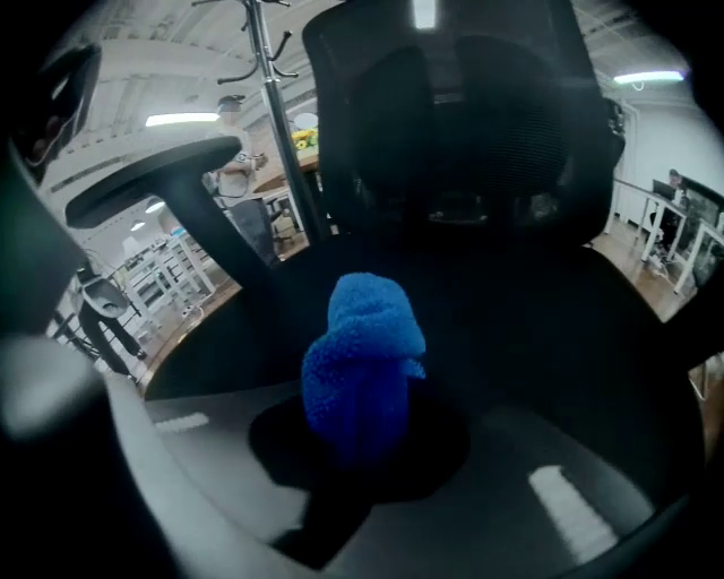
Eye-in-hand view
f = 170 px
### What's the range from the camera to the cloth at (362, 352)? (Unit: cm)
roughly 6.3 cm

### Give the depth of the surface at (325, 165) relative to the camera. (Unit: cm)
roughly 25.2 cm

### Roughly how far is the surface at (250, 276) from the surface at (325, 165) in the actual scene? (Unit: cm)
roughly 22.1 cm

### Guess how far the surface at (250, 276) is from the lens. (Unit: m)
roughly 0.241 m

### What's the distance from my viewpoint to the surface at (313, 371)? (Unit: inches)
roughly 2.5 in

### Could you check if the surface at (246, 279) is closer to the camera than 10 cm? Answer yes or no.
no

